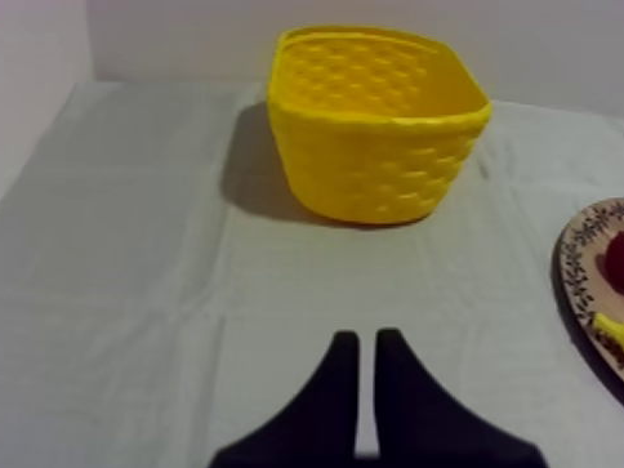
The span of the yellow basket at pixel (379, 103) from edge to edge is 16.8 cm.
